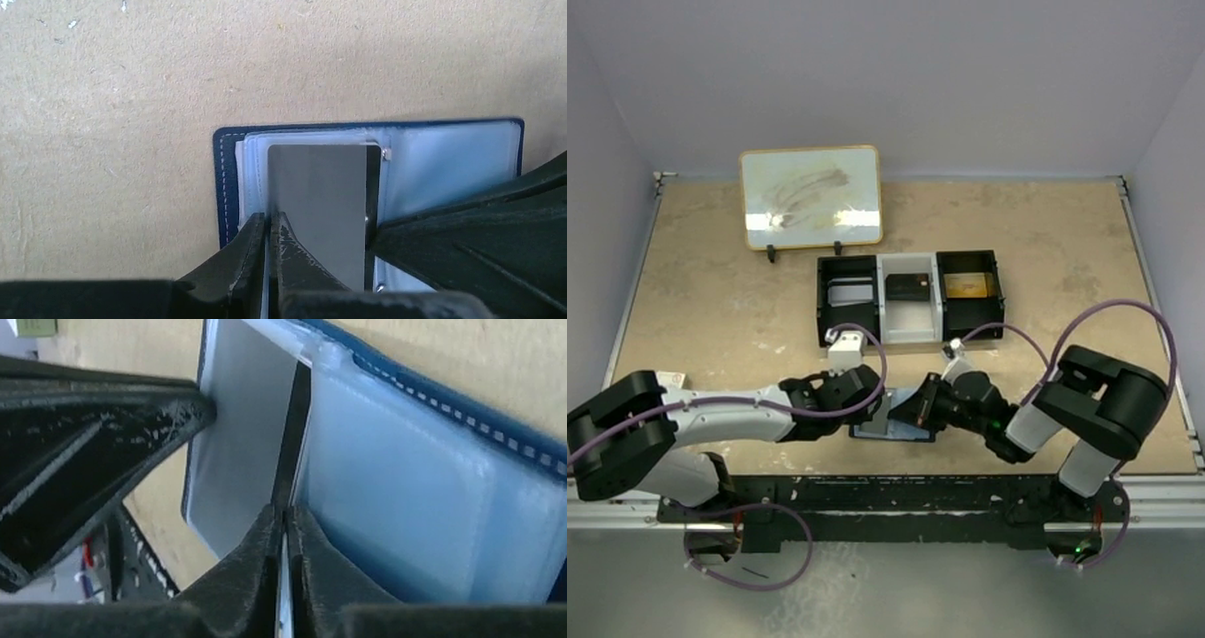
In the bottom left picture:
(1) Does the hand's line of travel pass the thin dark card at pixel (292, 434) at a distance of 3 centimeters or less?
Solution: yes
